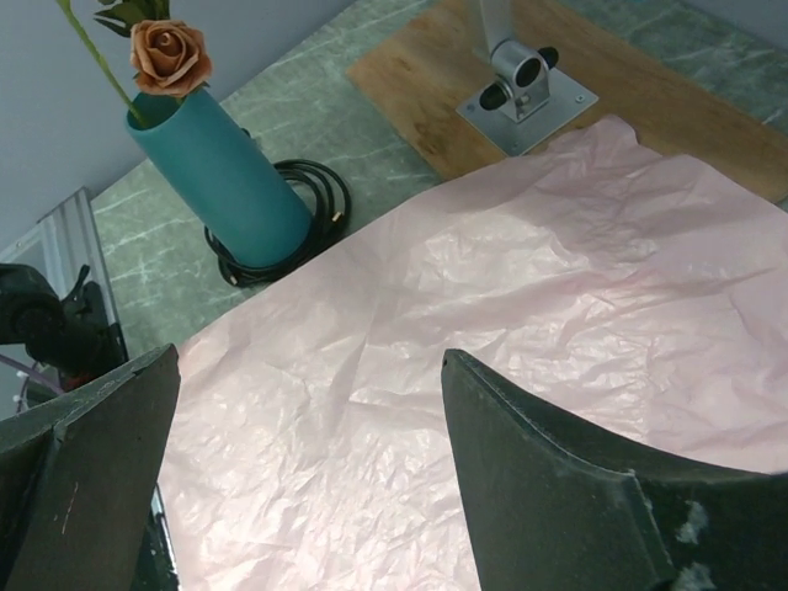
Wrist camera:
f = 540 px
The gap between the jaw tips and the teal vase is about 35.5 centimetres.
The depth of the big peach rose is 32.8 centimetres.
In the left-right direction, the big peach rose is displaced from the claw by 9.2 centimetres to the left.
